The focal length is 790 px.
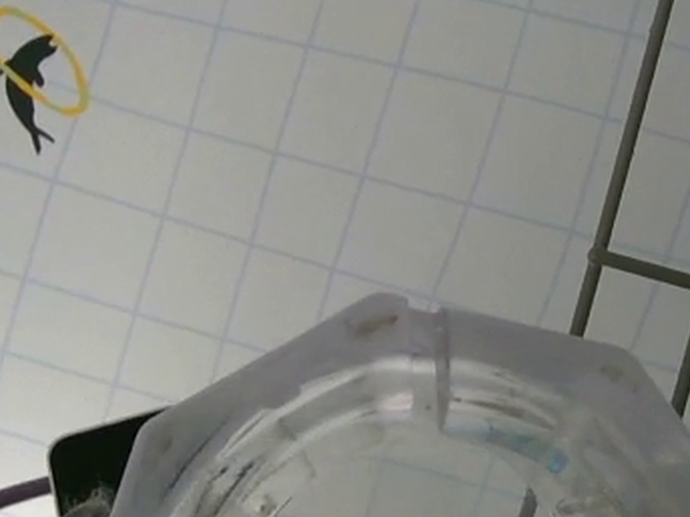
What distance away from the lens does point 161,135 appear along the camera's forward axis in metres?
0.656

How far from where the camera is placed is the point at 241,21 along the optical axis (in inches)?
25.47

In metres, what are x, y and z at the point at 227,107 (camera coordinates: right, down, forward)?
(-0.095, -0.124, 0.649)

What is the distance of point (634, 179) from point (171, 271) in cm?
38.2

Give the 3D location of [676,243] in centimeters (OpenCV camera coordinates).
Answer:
(26.2, -1.2, 60.3)

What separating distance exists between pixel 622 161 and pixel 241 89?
0.455 m

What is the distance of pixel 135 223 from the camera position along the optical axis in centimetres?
66.0

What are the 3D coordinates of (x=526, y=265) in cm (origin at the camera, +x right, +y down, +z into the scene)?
(14.5, 0.6, 61.9)

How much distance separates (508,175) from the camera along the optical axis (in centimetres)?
62.0

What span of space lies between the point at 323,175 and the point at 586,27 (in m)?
0.241

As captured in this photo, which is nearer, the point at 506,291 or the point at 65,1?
the point at 506,291

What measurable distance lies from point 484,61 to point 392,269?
0.599 feet

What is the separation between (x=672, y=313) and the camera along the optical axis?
603 mm

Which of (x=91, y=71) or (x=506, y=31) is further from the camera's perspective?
(x=91, y=71)

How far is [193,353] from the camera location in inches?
25.78

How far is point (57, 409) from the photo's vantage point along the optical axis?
670 mm

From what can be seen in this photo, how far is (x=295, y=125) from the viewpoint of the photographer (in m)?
0.642

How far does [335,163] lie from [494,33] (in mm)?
164

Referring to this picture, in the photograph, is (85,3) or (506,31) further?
(85,3)

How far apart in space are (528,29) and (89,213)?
38.9 centimetres

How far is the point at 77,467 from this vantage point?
22.7cm
